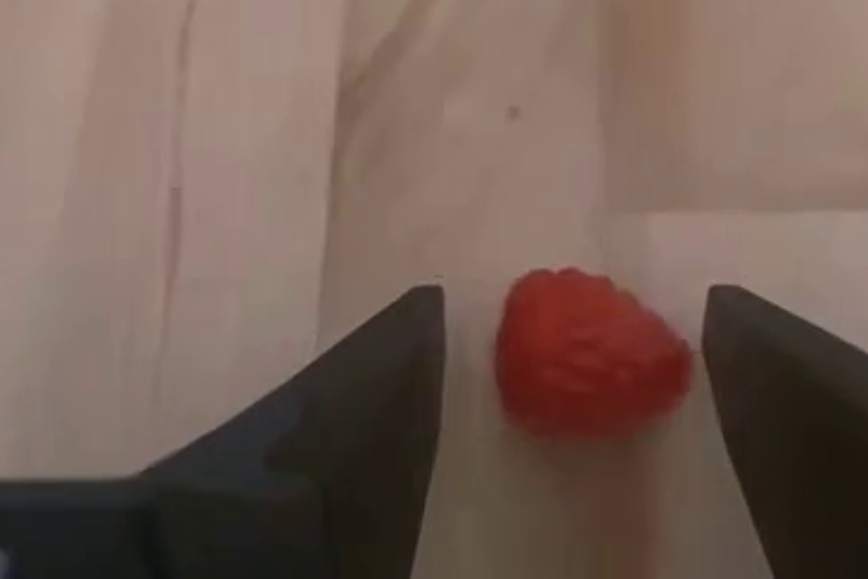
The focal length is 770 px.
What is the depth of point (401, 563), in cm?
8.1
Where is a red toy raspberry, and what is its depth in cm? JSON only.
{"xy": [586, 354], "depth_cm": 10.5}
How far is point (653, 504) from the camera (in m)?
0.11
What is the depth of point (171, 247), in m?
0.12
